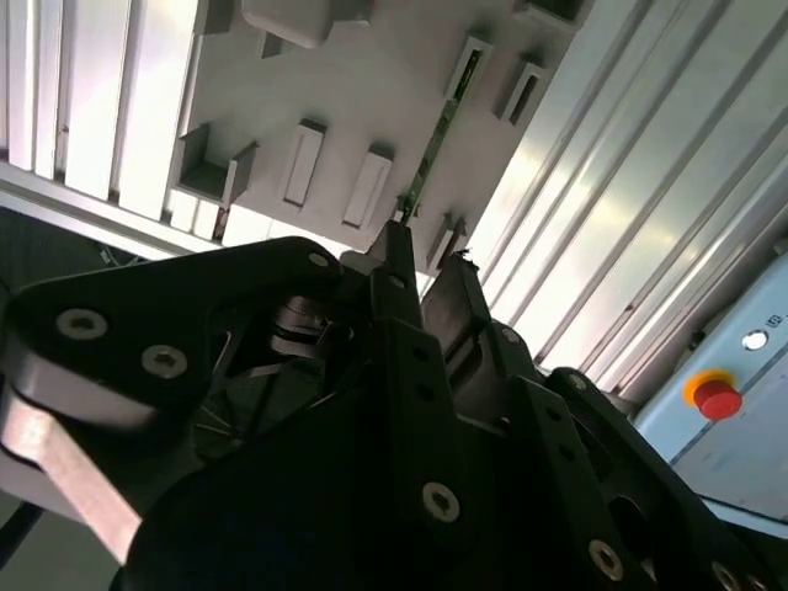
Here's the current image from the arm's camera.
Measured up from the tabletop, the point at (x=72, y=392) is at 27.9 centimeters.
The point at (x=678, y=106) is 0.0 centimeters above the tabletop.
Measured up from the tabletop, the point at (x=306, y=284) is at 23.8 centimeters.
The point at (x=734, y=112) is 0.0 centimeters above the tabletop.
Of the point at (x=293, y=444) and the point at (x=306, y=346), the point at (x=293, y=444) is higher.
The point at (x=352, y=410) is 26.7 centimeters above the tabletop.
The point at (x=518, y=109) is 2.1 centimeters above the tabletop.
